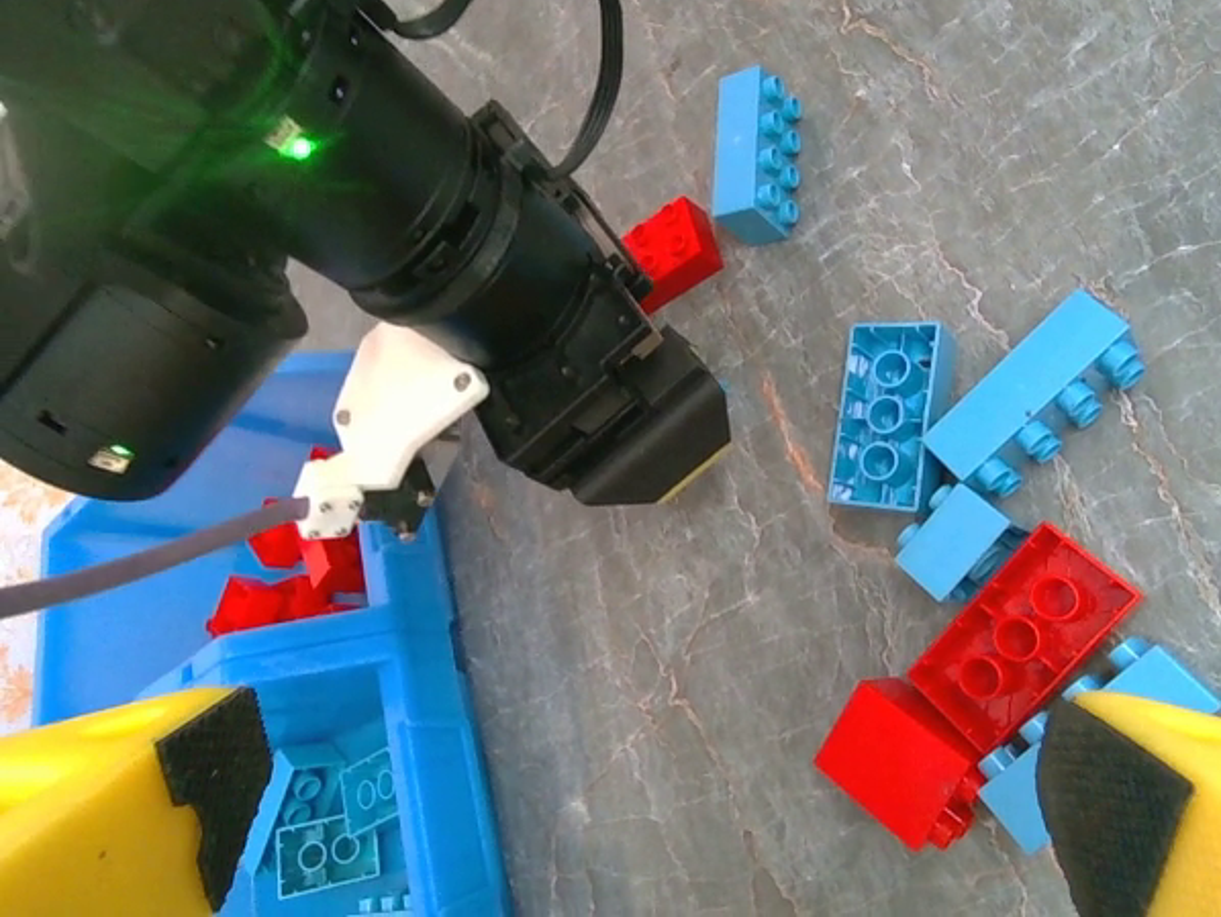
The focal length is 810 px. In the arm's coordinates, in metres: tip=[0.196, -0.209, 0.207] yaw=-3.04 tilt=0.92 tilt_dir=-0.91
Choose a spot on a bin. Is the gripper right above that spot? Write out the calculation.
Bin: at (440, 613)
Spot straight below the gripper: (1017, 685)
Offset right in the image ≈ -0.249 m
Offset up in the image ≈ 0.031 m
Image right, in the arm's axes = (cos(yaw), sin(yaw)) = (cos(-3.04), sin(-3.04)) = (-0.995, -0.101)
Image up, in the arm's axes = (-sin(yaw), cos(yaw)) = (0.101, -0.995)
Move = offset right × image right + offset up × image up = -0.249 × (-0.995, -0.101) + 0.031 × (0.101, -0.995) = (0.251, -0.006) m
Target = tip + move = (0.196, -0.209) + (0.251, -0.006) = (0.447, -0.215) m
Distance to move = √(0.251² + (-0.006)²) = 0.251 m
Lined up (within 0.02 m)? 0.251 ≥ 0.02, so no
